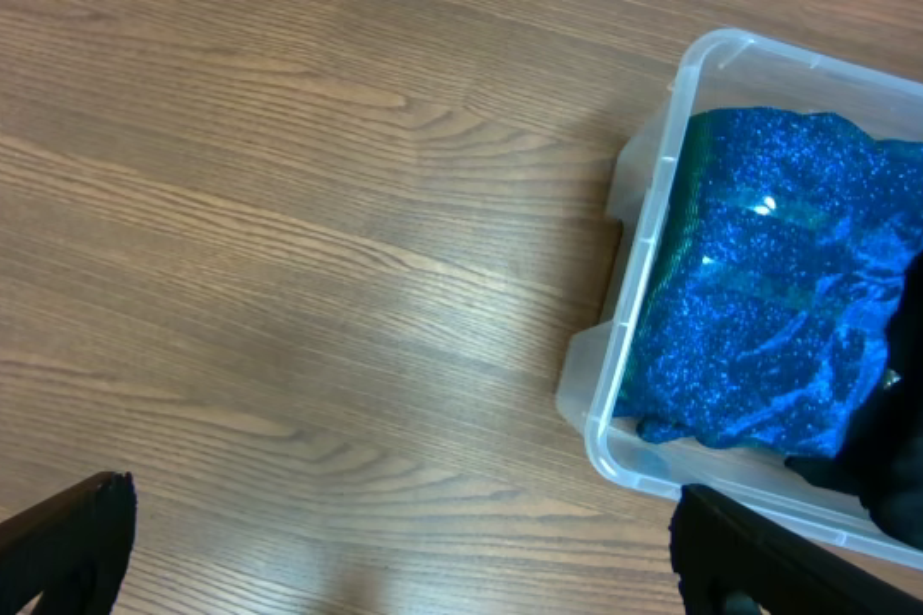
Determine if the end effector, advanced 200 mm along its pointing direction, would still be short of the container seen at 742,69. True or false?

True.

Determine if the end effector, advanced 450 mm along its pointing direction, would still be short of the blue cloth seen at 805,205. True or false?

False.

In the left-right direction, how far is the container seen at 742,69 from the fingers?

From here, 8.2 in right.

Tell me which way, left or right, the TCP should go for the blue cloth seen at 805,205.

right

